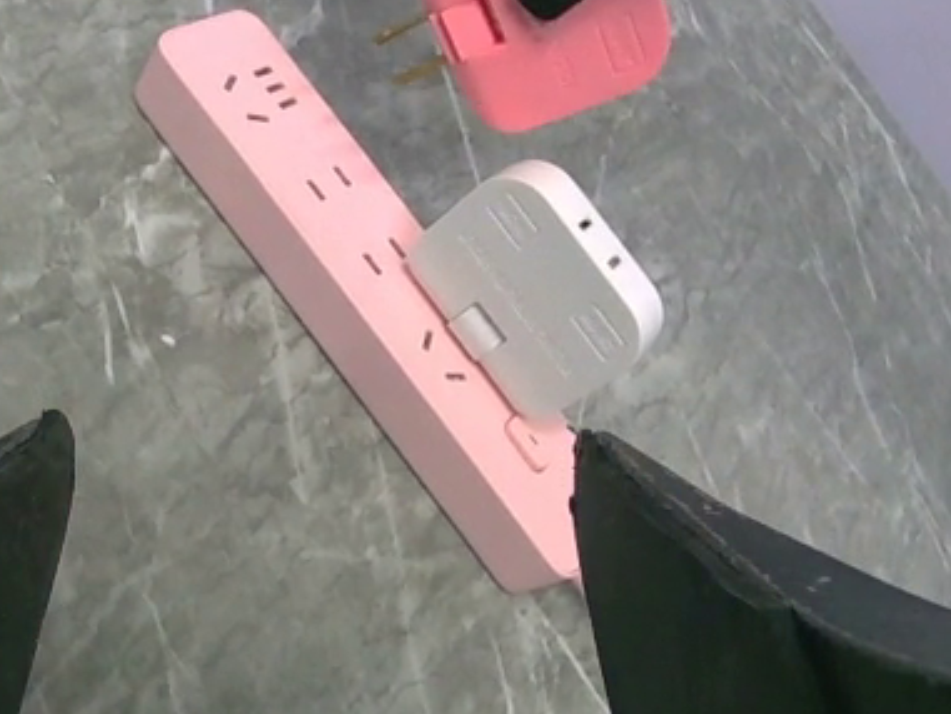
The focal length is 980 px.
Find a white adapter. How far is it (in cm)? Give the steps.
Position in the image: (547, 300)
Edges: (467, 197), (609, 380)
Size in pixels = sqrt((609 - 467)^2 + (380 - 197)^2) = 232 px
Real size: about 6.4 cm
Depth = focal length * real size / size in pixels = 980 * 6.4 / 232 = 27.0 cm
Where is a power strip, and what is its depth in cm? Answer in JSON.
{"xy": [225, 98], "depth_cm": 29.2}
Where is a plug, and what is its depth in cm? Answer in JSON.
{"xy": [525, 73], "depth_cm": 25.6}
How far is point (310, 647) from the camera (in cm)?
25.8
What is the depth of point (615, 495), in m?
0.124
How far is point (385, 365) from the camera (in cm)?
28.6
